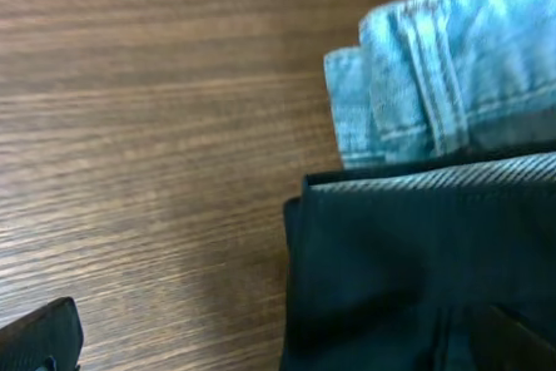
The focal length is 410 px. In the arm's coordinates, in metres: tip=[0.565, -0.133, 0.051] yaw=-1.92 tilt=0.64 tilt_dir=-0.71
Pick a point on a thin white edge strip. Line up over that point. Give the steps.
Thin white edge strip: pixel (514, 169)
Spot straight below the gripper: (245, 290)
Gap right in the picture: about 0.073 m
Gap up in the picture: about 0.040 m
Picture right, in the arm's axes = (cos(yaw), sin(yaw)) = (cos(-1.92), sin(-1.92)) = (-0.342, -0.940)
Picture up, in the arm's axes = (-sin(yaw), cos(yaw)) = (0.940, -0.342)
Move = gap right * picture right + gap up * picture up = 0.073 * (-0.342, -0.940) + 0.040 * (0.940, -0.342) = (0.013, -0.082) m
Goal = tip + move = (0.565, -0.133) + (0.013, -0.082) = (0.578, -0.215) m
Length of the move = sqrt(0.013^2 + (-0.082)^2) = 0.083 m
Lined up before the move (within 0.02 m)? 0.083 >= 0.02, so no
